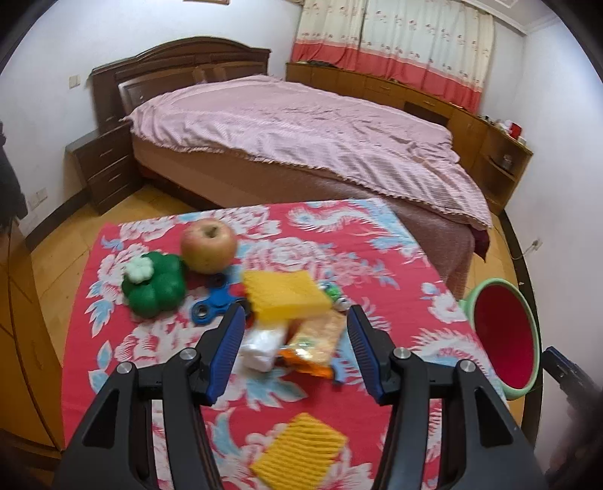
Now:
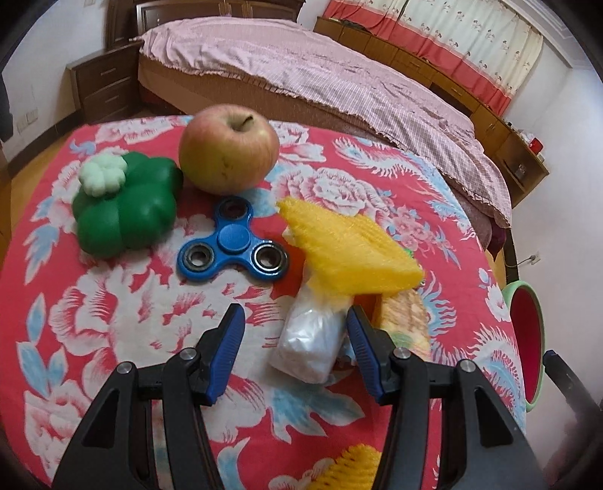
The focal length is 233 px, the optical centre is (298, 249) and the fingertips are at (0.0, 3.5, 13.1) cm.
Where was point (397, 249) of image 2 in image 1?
[316, 290]
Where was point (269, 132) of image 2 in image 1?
[228, 234]
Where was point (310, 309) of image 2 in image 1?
[256, 329]
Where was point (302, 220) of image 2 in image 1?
[251, 285]
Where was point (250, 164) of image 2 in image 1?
[220, 257]
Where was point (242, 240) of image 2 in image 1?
[224, 299]
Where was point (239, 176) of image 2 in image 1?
[215, 264]
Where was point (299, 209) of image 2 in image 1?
[251, 278]
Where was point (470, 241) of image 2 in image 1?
[416, 262]
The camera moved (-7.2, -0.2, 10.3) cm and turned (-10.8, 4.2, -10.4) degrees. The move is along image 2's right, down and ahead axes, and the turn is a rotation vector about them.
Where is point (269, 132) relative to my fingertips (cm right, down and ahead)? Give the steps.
Match in image 1: (228, 234)
Lens distortion: small
Without the rotation = (228, 234) rotated by (10.8, -4.2, 10.4) degrees = (214, 173)
Parallax in x = 214 - 269 = -55 px
Pixels from centre = 214 - 298 = -84 px
Depth = (focal length · move right - pixels from centre · move ahead) / parallax = (233 · (-7.2) - (-84) · 10.3) / (-55) = (-1677.6 - (-865.2)) / (-55) = -812.4 / (-55) = 14.8 cm
Right of the camera ≈ -2.0 cm
Down from the camera ≈ -8.2 cm
Offset = (right, down, depth) - fingertips = (-2.0, -8.2, 14.8) - (0.0, 3.5, 13.1) = (-2.0, -11.7, 1.7) cm
Between the fingers? no
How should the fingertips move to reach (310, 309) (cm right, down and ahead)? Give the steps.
Match in image 1: (256, 329)
Lens distortion: too large to triangulate
Estimated depth ≈ 11.2 cm
Right of the camera = (x - centre x) · depth / focal length = (310 - 298) · 11.2 / 233 = 0.6 cm
Down from the camera = (y - centre y) · depth / focal length = (309 - 249) · 11.2 / 233 = 2.9 cm
Offset = (right, down, depth) - fingertips = (0.6, 2.9, 11.2) - (0.0, 3.5, 13.1) = (0.6, -0.6, -1.9) cm
Between the fingers? maybe
